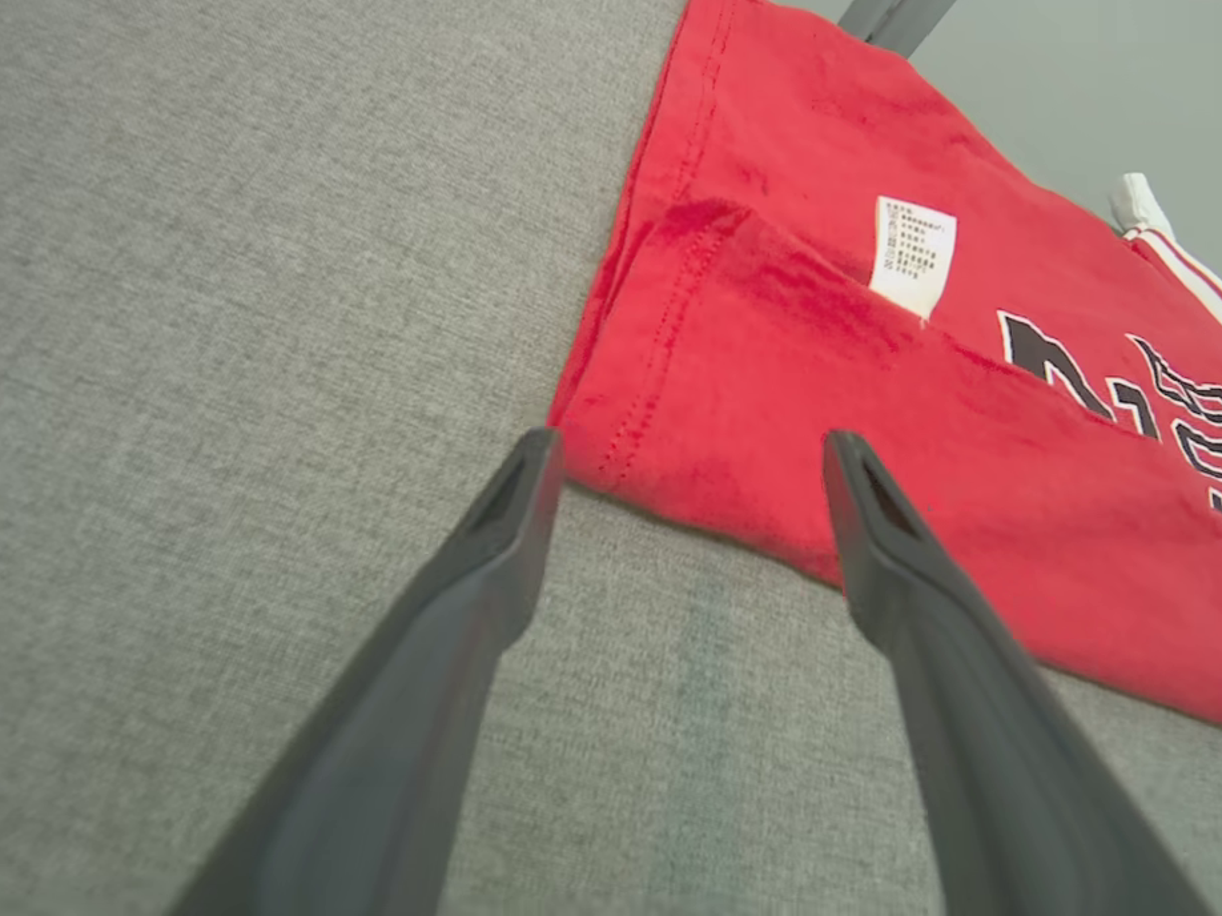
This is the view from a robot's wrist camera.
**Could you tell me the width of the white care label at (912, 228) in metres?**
0.023 m wide.

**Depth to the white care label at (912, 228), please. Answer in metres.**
It's 0.186 m away.

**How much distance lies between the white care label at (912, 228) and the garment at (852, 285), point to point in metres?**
My estimate is 0.028 m.

